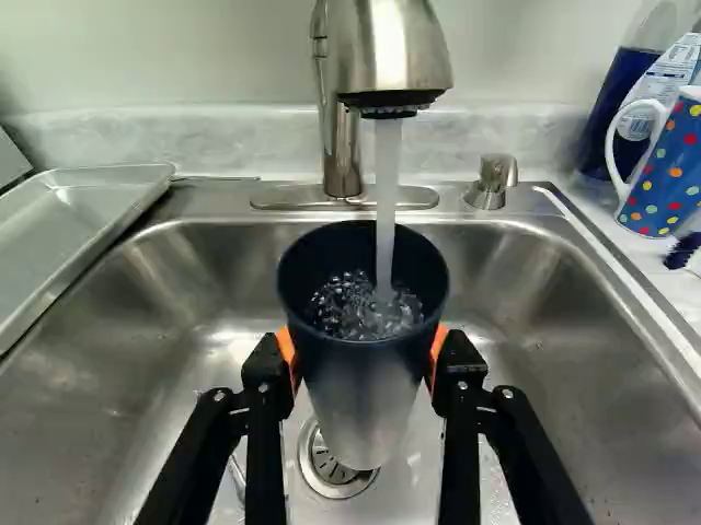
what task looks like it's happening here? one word filling
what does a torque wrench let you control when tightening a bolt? it lets you control how much twisting force you put on the bolt.
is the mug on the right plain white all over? no, it's blue with colorful dots
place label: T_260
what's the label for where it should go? the label for where it should go is T_260.
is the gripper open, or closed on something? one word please closed
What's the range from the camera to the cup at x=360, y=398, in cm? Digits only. 10.8
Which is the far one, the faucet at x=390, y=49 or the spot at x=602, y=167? spot at x=602, y=167
